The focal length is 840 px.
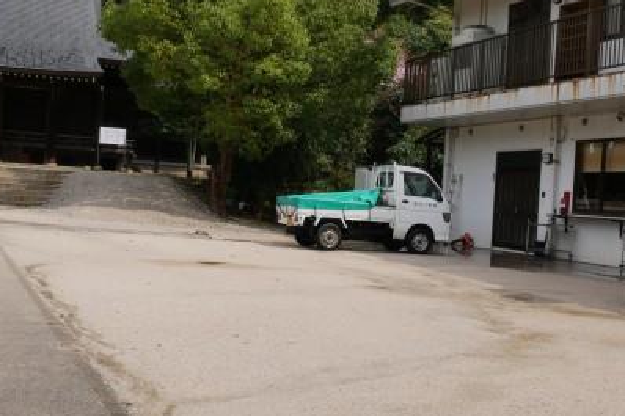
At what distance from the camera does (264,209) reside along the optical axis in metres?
24.1

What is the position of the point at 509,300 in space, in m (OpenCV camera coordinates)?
(2.45, 1.15, 10.28)

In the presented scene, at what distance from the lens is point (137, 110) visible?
102ft

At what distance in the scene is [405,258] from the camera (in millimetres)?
16243

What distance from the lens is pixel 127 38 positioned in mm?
21329

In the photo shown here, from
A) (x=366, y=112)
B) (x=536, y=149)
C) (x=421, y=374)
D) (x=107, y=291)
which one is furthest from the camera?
(x=366, y=112)

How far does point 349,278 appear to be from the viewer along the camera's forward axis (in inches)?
461

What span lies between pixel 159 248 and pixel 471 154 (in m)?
9.71

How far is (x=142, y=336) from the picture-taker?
6.84 meters

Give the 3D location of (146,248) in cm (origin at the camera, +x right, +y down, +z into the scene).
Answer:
(-274, 68, 1399)

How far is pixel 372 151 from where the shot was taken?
963 inches

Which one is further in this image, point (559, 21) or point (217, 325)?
point (559, 21)

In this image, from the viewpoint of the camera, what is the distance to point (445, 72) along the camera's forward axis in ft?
65.5

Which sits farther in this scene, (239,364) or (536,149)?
(536,149)

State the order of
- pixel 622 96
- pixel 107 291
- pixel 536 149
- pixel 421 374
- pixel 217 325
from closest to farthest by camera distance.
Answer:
pixel 421 374 < pixel 217 325 < pixel 107 291 < pixel 622 96 < pixel 536 149

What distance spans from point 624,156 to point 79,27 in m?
20.8

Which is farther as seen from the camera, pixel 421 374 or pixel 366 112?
pixel 366 112

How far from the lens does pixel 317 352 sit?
6.51 meters

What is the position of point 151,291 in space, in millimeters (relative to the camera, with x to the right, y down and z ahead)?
(-1758, 912, 9248)

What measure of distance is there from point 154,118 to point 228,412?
2698 cm

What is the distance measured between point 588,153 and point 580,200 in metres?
0.98

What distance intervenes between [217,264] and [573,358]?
21.7ft

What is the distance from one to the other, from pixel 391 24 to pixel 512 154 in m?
8.19
